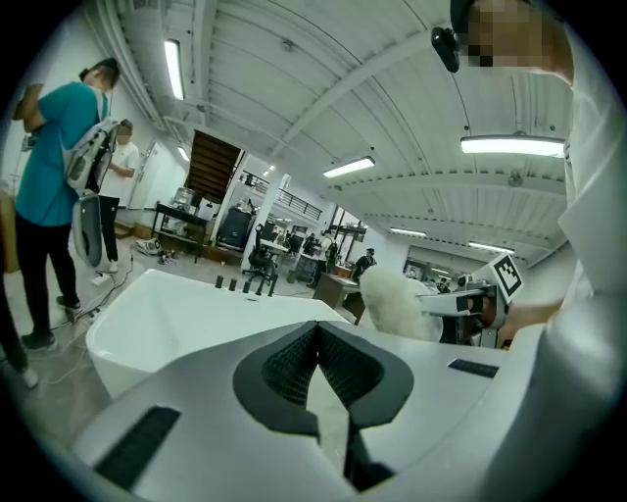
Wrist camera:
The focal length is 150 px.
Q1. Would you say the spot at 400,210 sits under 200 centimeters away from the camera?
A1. nope

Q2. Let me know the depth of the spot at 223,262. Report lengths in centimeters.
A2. about 299.6 centimeters

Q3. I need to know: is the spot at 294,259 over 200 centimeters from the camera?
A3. yep

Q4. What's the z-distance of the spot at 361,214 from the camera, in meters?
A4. about 4.781 meters

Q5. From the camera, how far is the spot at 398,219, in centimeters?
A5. about 427.2 centimeters

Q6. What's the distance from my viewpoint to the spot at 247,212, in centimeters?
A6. about 341.5 centimeters

